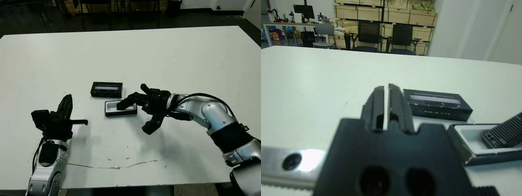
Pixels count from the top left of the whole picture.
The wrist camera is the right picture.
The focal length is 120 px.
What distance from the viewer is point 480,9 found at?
2228 millimetres

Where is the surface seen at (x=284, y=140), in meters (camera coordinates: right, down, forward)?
(-0.125, 0.052, 0.149)

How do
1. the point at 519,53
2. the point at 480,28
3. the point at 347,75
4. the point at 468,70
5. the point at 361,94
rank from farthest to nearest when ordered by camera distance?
1. the point at 480,28
2. the point at 519,53
3. the point at 468,70
4. the point at 347,75
5. the point at 361,94

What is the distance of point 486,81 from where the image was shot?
15.04 inches

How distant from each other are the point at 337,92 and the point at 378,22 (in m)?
2.620

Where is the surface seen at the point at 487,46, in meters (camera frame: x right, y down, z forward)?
(2.179, -1.104, 2.500)

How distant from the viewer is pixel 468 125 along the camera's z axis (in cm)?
16.8

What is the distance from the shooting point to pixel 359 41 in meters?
2.454

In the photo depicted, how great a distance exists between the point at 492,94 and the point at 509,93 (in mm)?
69

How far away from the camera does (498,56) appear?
2.417 m

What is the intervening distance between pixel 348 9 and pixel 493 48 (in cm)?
320.4

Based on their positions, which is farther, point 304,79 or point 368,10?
point 368,10

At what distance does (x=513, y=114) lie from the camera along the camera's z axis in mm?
234

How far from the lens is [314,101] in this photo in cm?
22.4

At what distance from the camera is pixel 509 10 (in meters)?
2.176

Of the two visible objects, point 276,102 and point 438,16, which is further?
point 438,16

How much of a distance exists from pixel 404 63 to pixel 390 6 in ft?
8.989

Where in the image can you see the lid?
(439, 103)
